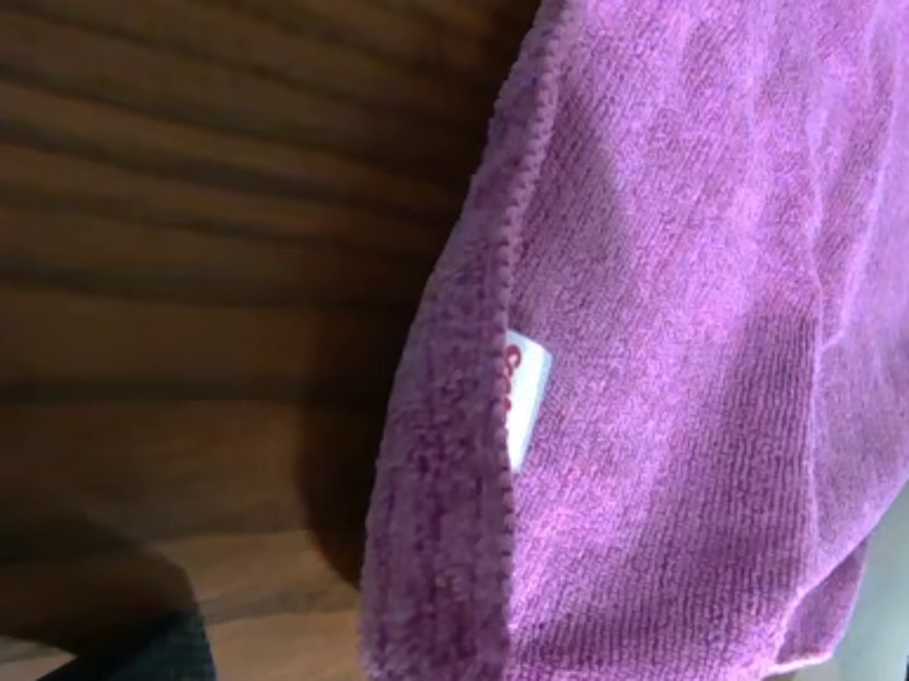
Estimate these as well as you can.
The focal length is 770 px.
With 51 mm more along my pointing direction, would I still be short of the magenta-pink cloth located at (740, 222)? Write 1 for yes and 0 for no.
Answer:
1
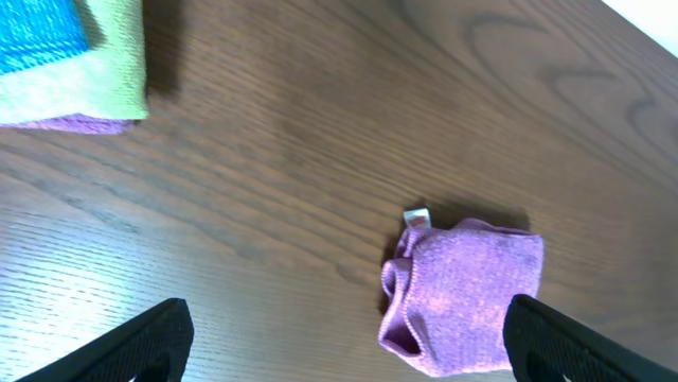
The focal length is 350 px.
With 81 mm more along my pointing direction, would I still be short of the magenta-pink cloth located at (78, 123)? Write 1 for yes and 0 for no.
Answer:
1
